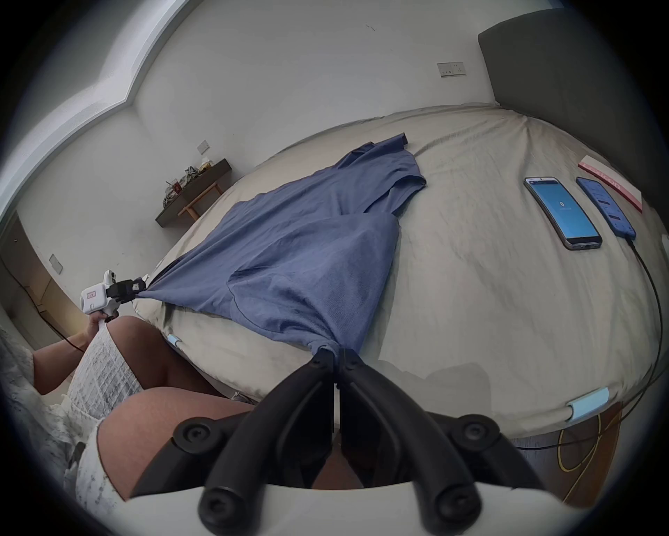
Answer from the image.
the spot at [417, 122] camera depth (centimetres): 62.5
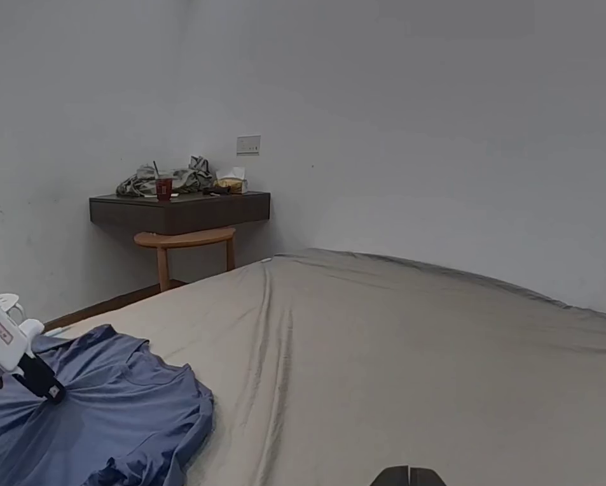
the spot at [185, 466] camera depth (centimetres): 42.5
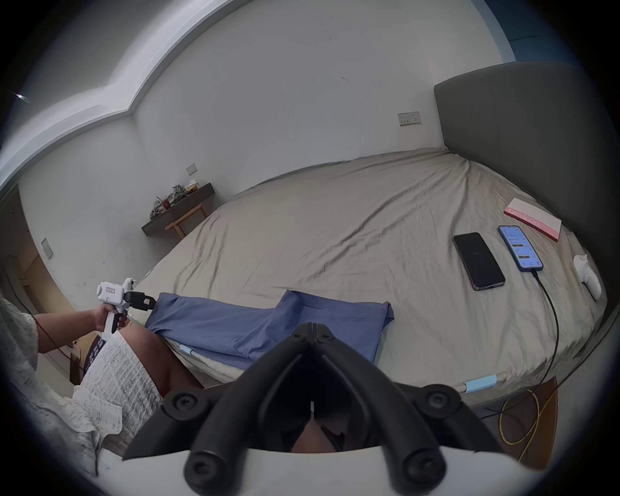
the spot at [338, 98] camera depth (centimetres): 105.7
